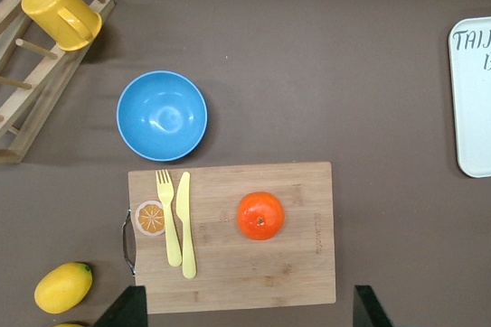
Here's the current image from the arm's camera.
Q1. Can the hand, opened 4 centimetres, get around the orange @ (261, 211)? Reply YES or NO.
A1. NO

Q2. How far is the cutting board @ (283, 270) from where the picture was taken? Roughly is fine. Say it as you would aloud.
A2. fifty-eight centimetres

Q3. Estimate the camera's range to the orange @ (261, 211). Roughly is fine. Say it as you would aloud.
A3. fifty-two centimetres

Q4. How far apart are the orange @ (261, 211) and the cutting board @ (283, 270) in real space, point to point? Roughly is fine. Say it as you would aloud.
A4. twelve centimetres

